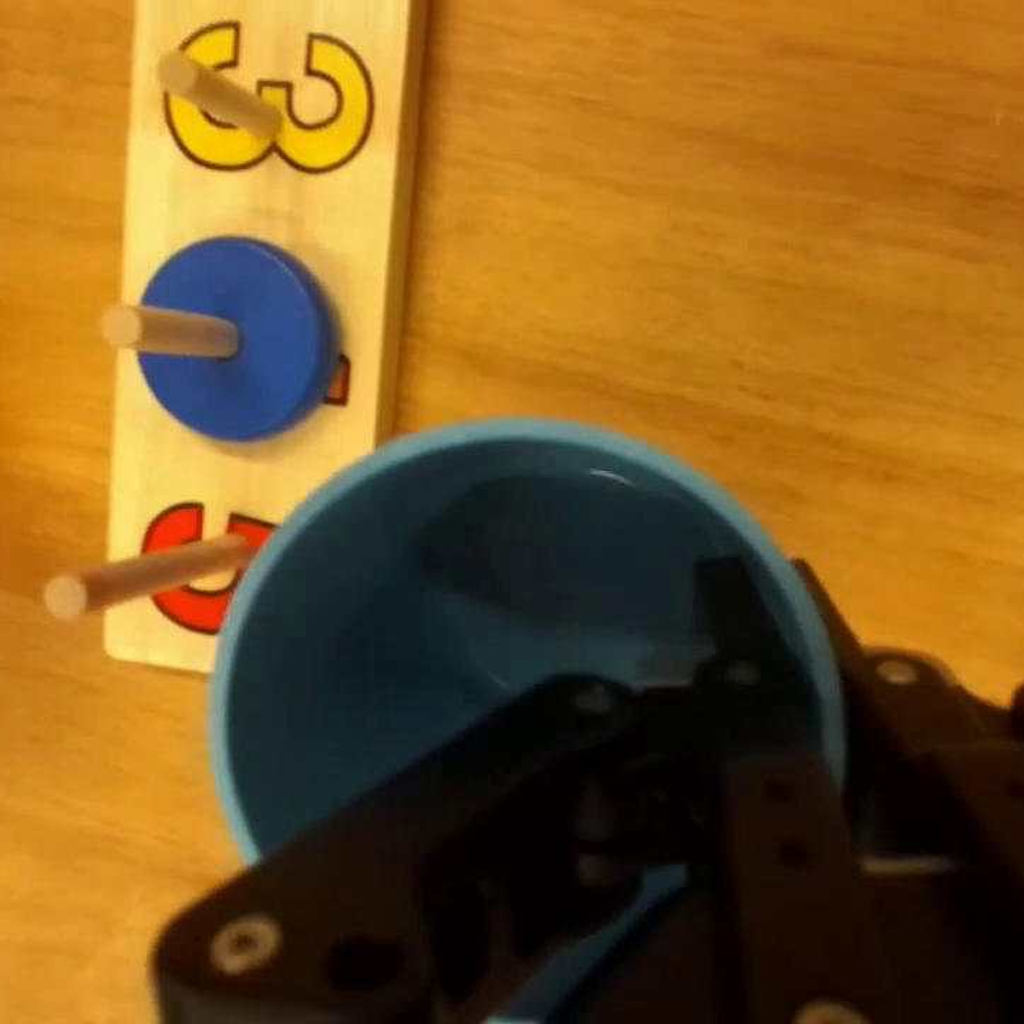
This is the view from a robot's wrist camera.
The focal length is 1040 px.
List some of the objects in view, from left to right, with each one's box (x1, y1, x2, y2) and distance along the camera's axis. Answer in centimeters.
- wooden number peg board: [104, 0, 427, 671]; 19.5 cm
- blue disc: [138, 238, 338, 442]; 19.6 cm

